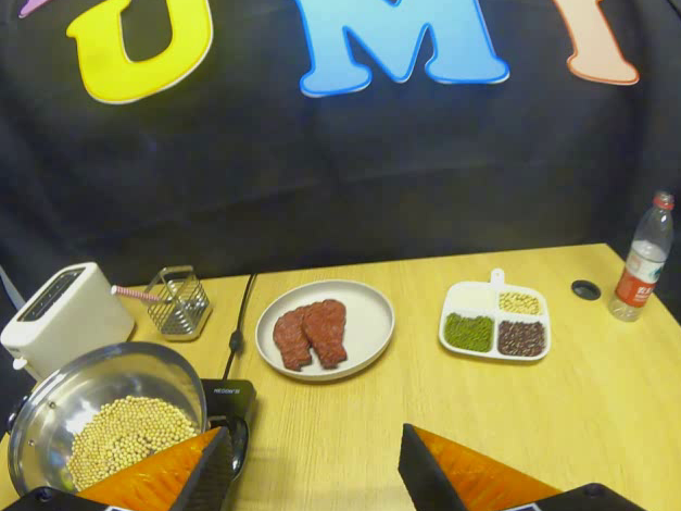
### is the light wooden table at pixel (x=595, y=412) nearer to camera compared to point (x=508, y=214)
Format: JSON
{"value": true}

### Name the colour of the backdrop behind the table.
Black

### The white toaster at pixel (x=66, y=316) is how far from the camera in cm? Format: JSON
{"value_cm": 40.4}

### Which is further off, the spot at pixel (x=540, y=412) or the steel pot at pixel (x=95, y=396)? Format: JSON
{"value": "spot at pixel (x=540, y=412)"}

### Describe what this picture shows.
Two gripper arms with orange pads reach over a wooden table set with a metal pot of yellow beans, a plate of what looks like meat, a divided dish of beans and grains, a white toaster, a wire basket and a plastic bottle.

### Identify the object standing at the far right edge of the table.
A plastic bottle

